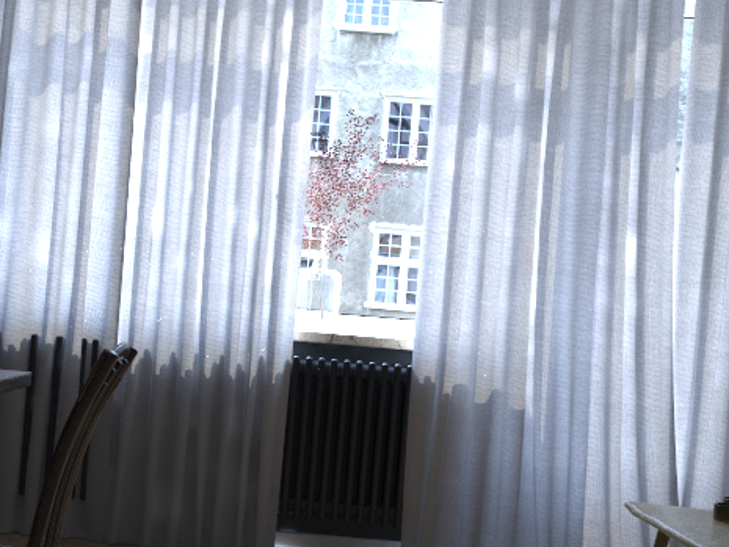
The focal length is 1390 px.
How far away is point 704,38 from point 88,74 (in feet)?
7.28

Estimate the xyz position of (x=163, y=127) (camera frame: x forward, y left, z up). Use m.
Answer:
(5.06, 0.73, 0.53)

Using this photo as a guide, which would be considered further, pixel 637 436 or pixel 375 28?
pixel 375 28

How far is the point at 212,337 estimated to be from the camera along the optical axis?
5.01 m

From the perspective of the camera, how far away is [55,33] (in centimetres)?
509

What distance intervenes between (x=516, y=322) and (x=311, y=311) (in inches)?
29.7

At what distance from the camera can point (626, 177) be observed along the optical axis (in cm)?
506

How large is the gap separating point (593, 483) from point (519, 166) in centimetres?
116

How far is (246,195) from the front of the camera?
5.02 meters

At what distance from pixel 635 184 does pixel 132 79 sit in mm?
1847

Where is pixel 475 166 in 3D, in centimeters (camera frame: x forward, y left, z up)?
(511, -39, 38)

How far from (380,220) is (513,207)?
597 mm

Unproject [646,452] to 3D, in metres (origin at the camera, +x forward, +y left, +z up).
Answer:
(5.01, -0.98, -0.63)

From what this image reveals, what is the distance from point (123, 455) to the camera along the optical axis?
4967mm

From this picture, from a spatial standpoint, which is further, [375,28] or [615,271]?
[375,28]

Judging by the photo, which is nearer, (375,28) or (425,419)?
(425,419)

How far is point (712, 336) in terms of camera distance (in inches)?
200

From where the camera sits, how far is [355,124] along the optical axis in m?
4.98

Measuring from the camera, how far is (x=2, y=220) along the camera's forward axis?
199 inches

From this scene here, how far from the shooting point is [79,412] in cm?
233

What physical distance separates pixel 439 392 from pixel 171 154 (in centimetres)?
129
